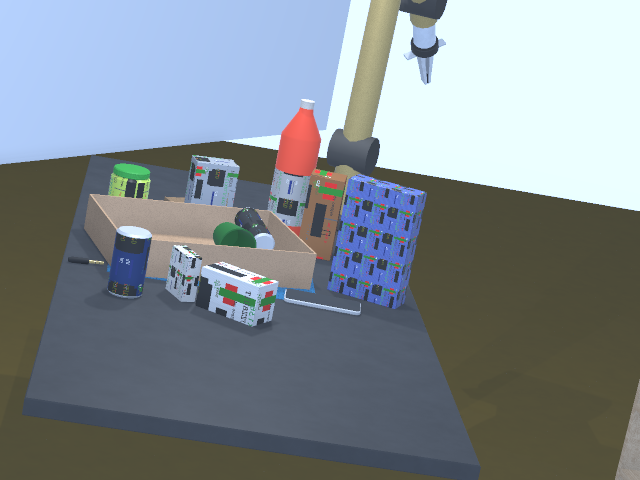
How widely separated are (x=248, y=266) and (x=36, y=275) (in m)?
2.27

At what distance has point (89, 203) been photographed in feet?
11.69

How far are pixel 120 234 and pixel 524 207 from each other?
16.038 feet

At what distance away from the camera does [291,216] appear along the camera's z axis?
3763 mm

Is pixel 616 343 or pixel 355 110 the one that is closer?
pixel 355 110

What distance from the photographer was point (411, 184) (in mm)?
7903

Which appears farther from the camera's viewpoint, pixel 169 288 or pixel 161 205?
pixel 161 205

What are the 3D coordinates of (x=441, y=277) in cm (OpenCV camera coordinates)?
(45.2, 13.9, 644.7)

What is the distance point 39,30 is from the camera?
680.4 centimetres

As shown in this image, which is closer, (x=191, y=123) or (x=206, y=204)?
(x=206, y=204)

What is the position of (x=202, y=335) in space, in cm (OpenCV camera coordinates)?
(-20.8, 16.9, 307.0)

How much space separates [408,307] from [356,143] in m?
0.58

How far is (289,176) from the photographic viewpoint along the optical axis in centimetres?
374.0

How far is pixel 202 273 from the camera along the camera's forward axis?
10.535 ft

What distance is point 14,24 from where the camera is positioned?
262.93 inches

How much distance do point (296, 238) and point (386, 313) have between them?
272 millimetres

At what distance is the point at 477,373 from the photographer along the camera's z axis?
5.43m
